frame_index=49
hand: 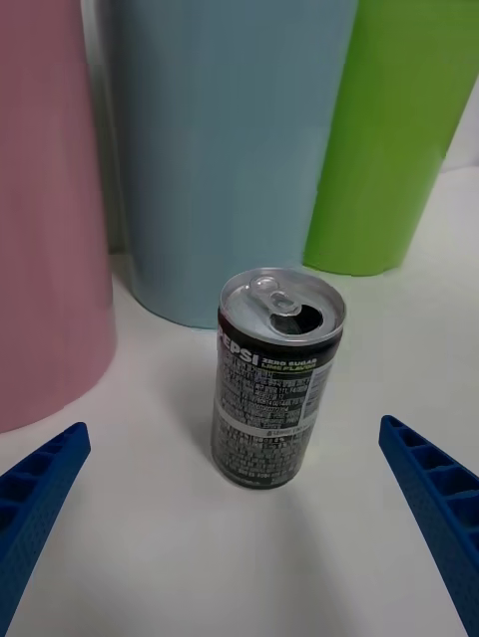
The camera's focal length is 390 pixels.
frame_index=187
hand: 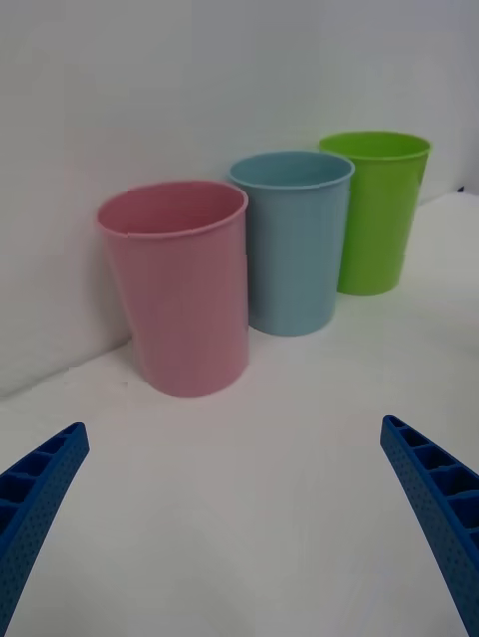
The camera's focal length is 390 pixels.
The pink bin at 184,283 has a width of 15 cm.
